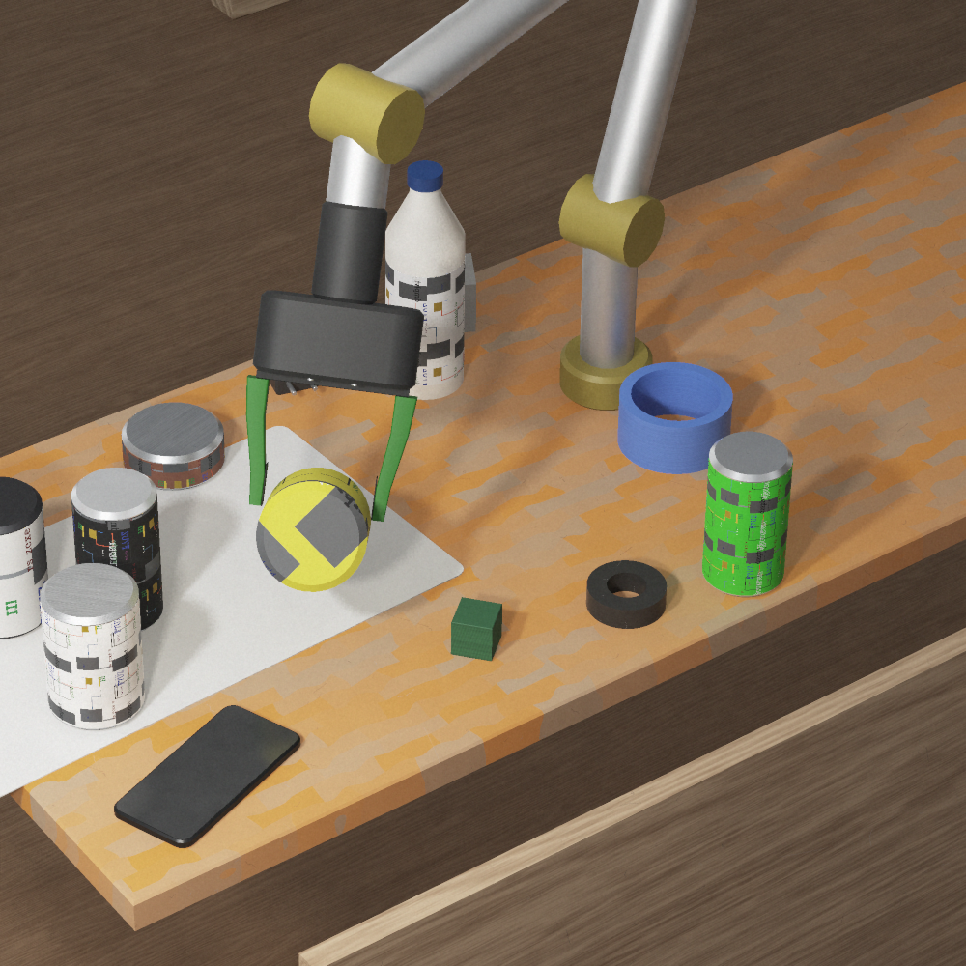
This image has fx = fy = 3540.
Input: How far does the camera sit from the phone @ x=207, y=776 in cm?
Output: 264 centimetres
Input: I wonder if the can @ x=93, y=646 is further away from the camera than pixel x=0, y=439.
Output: no
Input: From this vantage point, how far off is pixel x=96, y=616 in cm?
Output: 263 centimetres
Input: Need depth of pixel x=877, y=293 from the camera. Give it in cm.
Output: 319 centimetres
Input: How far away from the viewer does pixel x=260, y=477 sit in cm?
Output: 274 centimetres
